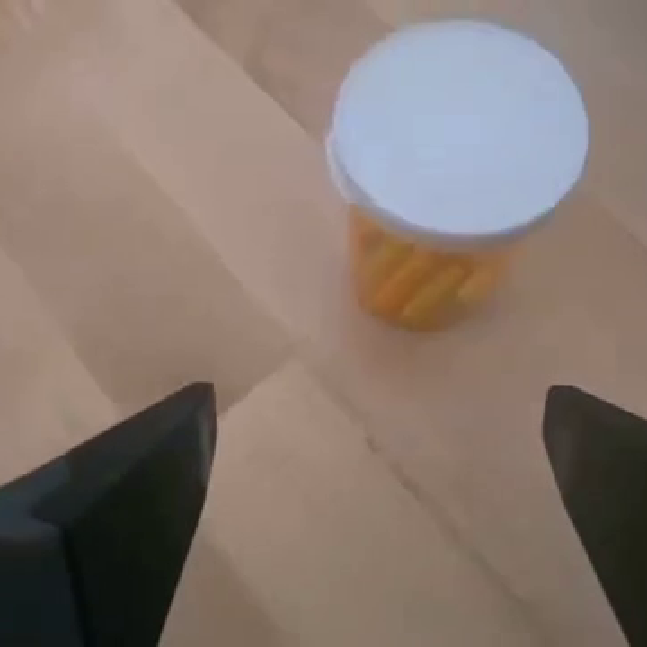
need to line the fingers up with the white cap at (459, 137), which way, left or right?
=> right
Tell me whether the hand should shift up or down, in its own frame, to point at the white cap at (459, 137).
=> up
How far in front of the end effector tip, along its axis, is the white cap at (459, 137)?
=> approximately 0.5 in
